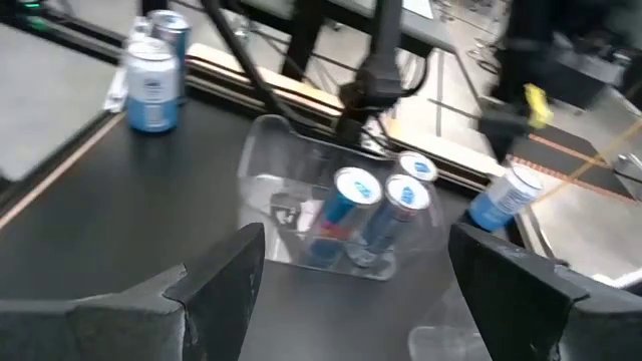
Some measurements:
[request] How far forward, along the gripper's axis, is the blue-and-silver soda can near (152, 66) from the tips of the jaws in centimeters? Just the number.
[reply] 34.7
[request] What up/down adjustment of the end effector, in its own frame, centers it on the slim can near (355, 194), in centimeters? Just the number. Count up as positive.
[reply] -7.9
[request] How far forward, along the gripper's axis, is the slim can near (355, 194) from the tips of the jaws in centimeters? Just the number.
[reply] 22.6
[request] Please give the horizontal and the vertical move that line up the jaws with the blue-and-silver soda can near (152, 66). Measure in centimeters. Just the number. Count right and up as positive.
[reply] -23.4, 4.8
